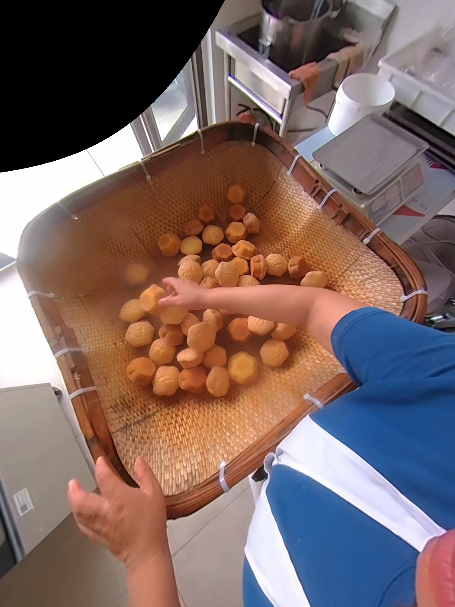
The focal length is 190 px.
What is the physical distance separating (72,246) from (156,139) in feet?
3.43

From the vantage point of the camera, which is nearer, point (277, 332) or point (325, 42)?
point (277, 332)

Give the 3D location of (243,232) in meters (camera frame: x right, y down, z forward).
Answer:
(0.052, -0.232, 0.625)

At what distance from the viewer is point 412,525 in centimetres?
14.2

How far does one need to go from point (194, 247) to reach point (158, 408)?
0.46 metres

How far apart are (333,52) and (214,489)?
4.414ft

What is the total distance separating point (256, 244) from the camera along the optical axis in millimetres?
654

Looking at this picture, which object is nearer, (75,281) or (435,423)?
(435,423)

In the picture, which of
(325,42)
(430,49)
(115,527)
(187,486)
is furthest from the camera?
(325,42)

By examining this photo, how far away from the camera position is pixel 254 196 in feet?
2.17

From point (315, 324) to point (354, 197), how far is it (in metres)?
0.52

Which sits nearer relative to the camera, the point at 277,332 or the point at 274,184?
the point at 277,332

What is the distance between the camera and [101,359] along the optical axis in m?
0.47

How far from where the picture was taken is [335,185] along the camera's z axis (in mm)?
600

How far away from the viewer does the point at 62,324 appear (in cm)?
43.6

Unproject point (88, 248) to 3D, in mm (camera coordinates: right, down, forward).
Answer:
(-401, -158, 555)

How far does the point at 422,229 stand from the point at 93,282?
1.29m

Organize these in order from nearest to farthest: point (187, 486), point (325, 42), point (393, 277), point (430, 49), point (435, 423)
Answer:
point (435, 423) → point (187, 486) → point (393, 277) → point (430, 49) → point (325, 42)

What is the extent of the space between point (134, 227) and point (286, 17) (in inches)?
40.29

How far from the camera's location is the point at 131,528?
25.1 centimetres

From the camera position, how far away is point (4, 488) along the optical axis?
75.3 cm

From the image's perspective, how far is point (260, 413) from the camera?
0.45 metres

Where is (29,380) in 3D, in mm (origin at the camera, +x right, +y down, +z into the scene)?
(-1305, 508, 1268)
